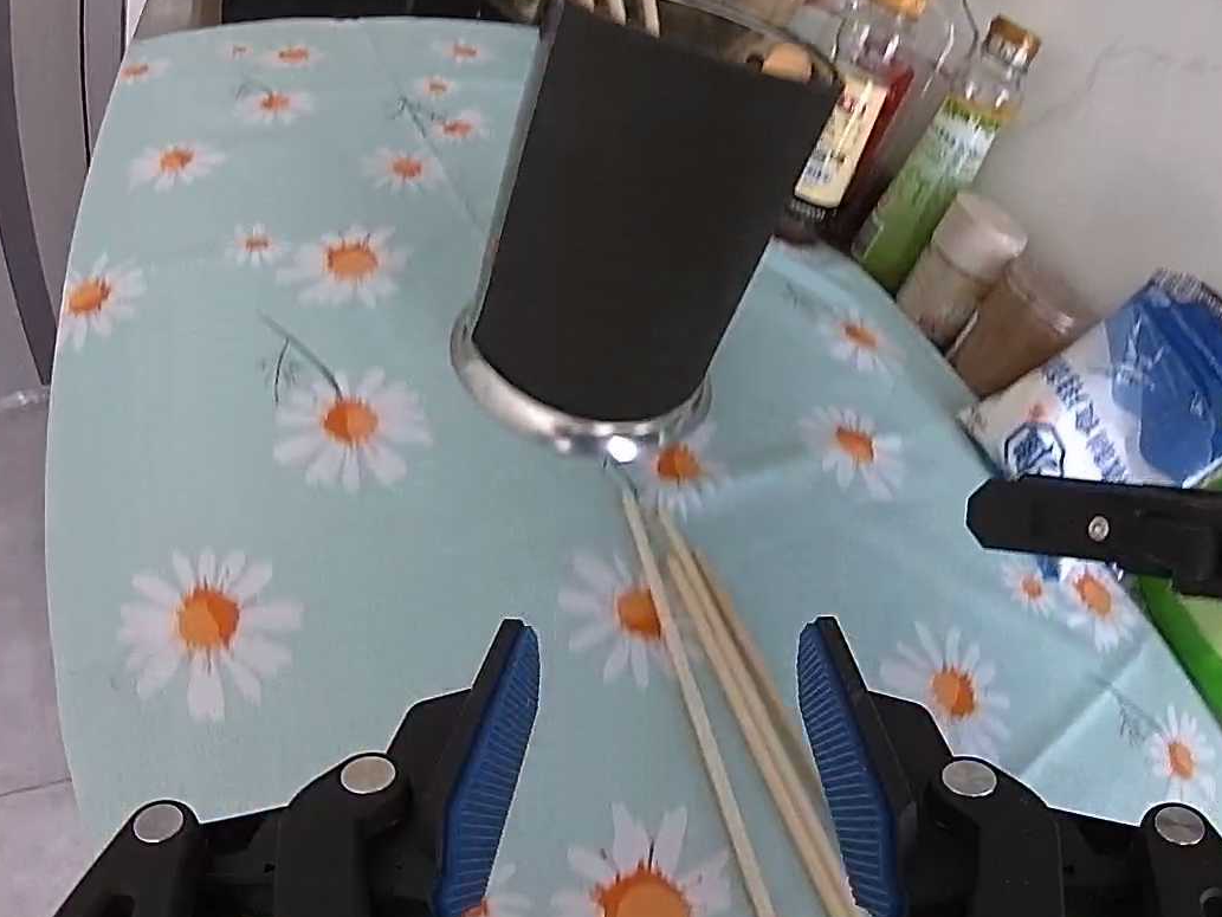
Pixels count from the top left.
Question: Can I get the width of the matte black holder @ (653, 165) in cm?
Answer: 9.7 cm.

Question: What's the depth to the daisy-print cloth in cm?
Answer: 22.6 cm.

